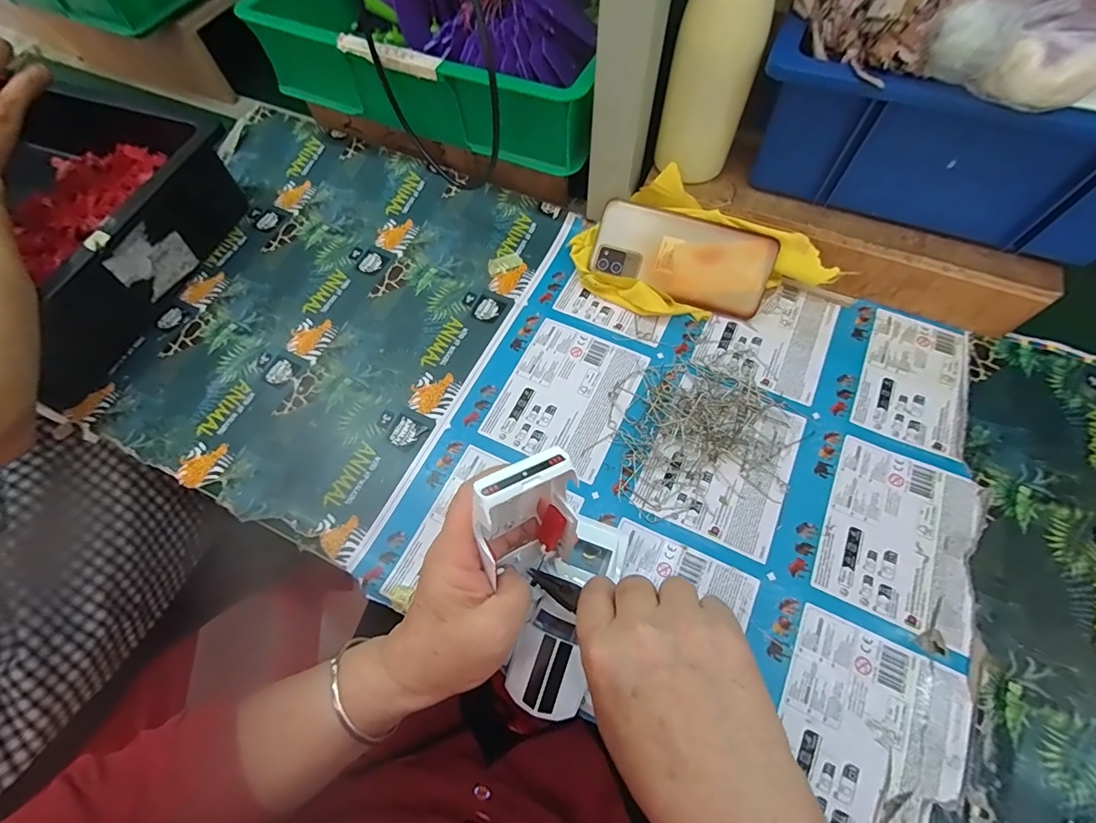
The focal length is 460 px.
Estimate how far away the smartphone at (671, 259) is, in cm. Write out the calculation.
Edges: (596, 236), (767, 282)
Real span across the line of sight ≈ 16.8 cm
Span in the image = sqrt((767 - 596)^2 + (282 - 236)^2) = 177 px
Distance = focal length * real span / span in the image = 460 * 16.8 / 177 = 43.7 cm
